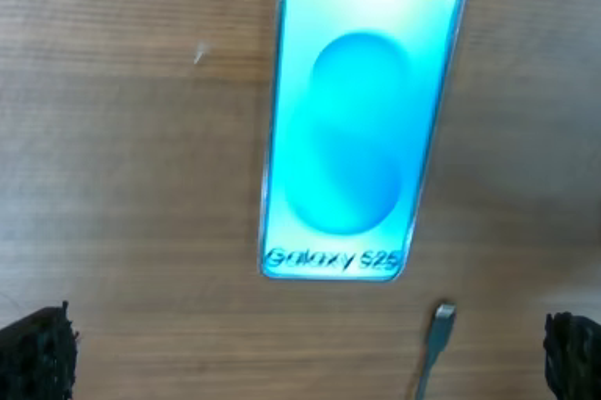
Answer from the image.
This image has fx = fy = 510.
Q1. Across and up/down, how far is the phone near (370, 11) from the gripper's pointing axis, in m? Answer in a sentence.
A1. To center the phone near (370, 11) on the tool axis, the gripper moves 0.020 metres right and 0.037 metres up.

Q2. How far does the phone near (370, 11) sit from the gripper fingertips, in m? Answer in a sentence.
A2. Measured at the fingertips, my distance to the phone near (370, 11) is 0.136 metres.

